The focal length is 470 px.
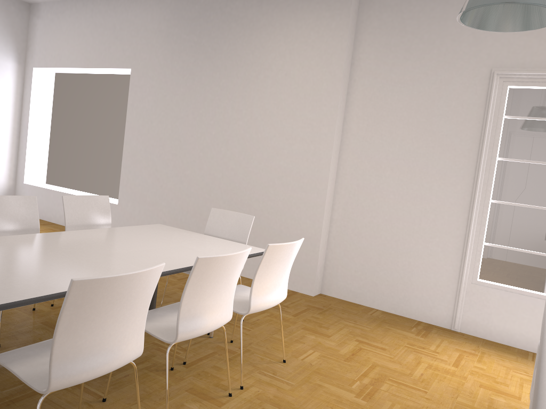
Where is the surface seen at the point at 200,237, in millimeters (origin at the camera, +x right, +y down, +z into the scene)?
(-604, 357, 3950)

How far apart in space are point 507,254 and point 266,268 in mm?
2648

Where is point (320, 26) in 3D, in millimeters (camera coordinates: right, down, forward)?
(518, -1829, 5132)

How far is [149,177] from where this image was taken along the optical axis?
6.46m

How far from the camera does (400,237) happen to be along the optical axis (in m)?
4.87

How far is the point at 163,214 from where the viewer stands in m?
6.32

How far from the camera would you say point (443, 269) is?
15.3 feet

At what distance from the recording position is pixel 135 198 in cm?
659

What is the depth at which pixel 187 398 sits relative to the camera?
2757mm

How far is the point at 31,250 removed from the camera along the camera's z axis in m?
2.85

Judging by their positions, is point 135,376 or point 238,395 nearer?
point 135,376

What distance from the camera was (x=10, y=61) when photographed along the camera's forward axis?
7712 millimetres

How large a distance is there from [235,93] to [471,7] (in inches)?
149

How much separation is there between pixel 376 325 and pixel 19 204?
128 inches

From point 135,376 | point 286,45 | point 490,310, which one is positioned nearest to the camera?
point 135,376

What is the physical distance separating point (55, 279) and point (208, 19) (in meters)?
4.44

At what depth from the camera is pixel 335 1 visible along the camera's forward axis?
16.5 feet

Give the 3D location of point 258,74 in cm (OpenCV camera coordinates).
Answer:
(-17, -141, 554)

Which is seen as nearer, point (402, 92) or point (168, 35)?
point (402, 92)

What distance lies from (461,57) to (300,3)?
6.05 feet

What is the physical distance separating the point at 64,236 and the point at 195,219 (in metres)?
2.73

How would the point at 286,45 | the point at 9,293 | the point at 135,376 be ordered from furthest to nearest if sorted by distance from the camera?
the point at 286,45 > the point at 135,376 > the point at 9,293

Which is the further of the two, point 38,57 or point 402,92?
point 38,57
